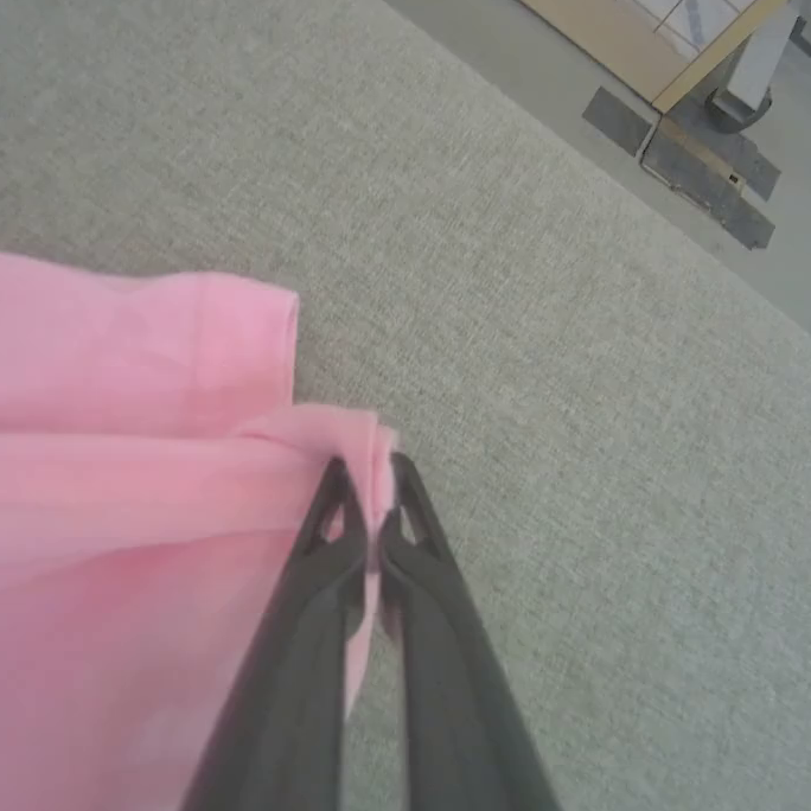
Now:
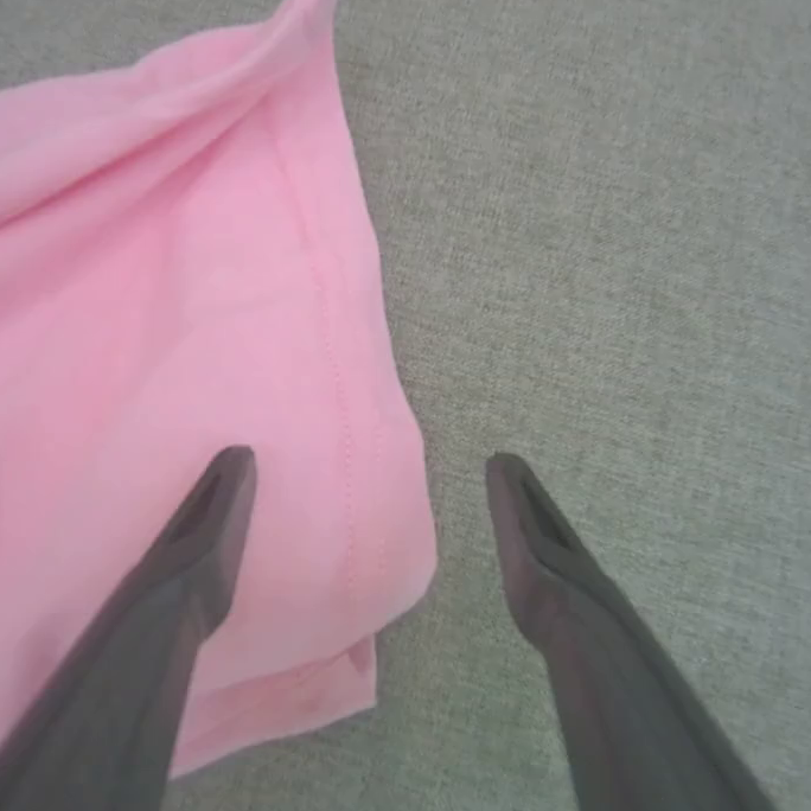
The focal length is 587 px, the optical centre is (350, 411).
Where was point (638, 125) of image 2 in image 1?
[700, 441]
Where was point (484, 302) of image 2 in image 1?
[500, 601]
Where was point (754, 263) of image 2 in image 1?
[757, 631]
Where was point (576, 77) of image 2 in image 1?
[659, 363]
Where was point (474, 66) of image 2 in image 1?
[567, 313]
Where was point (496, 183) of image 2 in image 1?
[550, 462]
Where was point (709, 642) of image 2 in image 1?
out of view
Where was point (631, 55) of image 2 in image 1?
[714, 355]
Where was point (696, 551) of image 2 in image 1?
out of view
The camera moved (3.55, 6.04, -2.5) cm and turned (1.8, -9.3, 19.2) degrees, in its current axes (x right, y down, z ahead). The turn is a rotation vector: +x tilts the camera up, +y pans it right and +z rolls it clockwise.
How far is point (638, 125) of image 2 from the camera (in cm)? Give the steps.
Same point in image 1: (700, 441)
Lens distortion: small
Corrected for the turn = (700, 441) rotated by (-1.8, 9.3, -19.2) degrees = (834, 316)
Shift in x = 834 - 638 = 196 px
Pixels from centre = 834 - 350 = 484 px
Depth = (focal length * move right - pixels from centre * move ahead) / shift = (587 * 3.55 - 484 * (-2.5)) / 196 = (2083.85 - (-1210)) / 196 = 3293.85 / 196 = 16.8 cm
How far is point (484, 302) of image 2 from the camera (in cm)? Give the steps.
Same point in image 1: (500, 601)
Lens distortion: small
Corrected for the turn = (500, 601) rotated by (-1.8, 9.3, -19.2) degrees = (670, 553)
Shift in y = 553 - 302 = 251 px
Pixels from centre = 553 - 411 = 142 px
Depth = (focal length * move down - pixels from centre * move ahead) / shift = (587 * 6.04 - 142 * (-2.5)) / 251 = (3545.48 - (-355)) / 251 = 3900.48 / 251 = 15.5 cm
